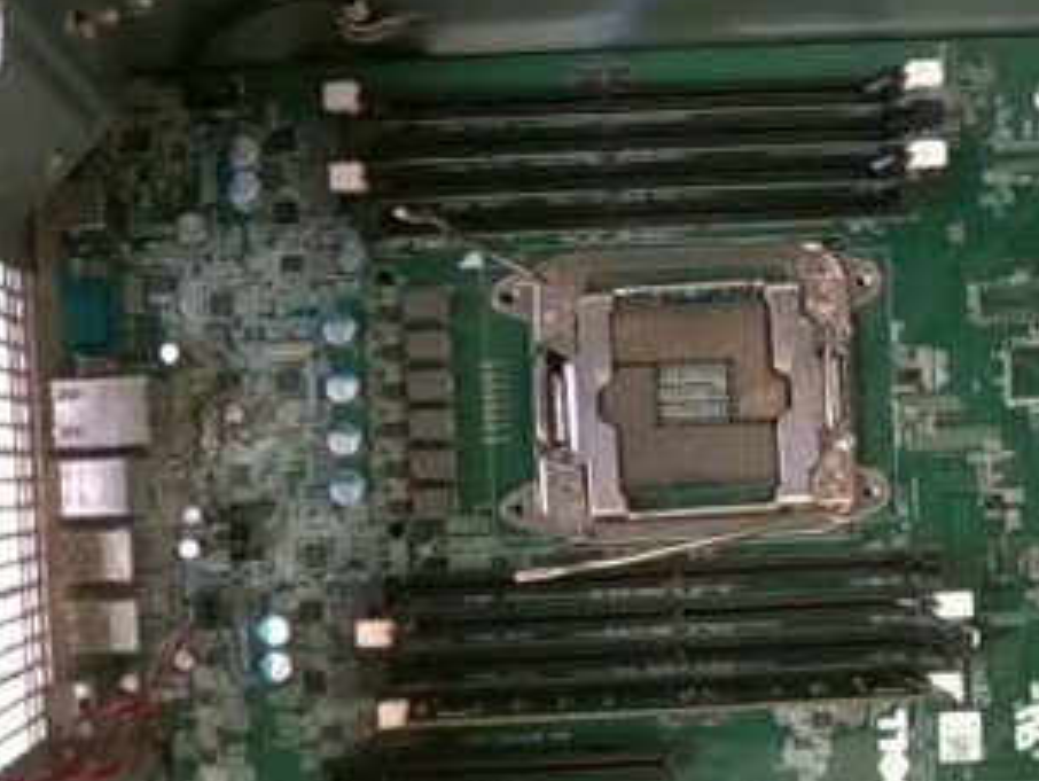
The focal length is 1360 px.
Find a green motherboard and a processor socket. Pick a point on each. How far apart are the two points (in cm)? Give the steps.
Green motherboard: pixel (885, 720), depth ≈ 36.0 cm
Processor socket: pixel (693, 366), depth ≈ 35.4 cm
Offset across the image ≈ 10.7 cm
Depth offset = 36.0 − 35.4 = 0.6 cm
Total distance = √(offset across the image² + depth offset²) = √(10.7² + 0.6²) = 10.7 cm
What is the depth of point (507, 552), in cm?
35.6
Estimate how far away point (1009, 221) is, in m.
0.356
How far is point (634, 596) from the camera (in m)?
0.355
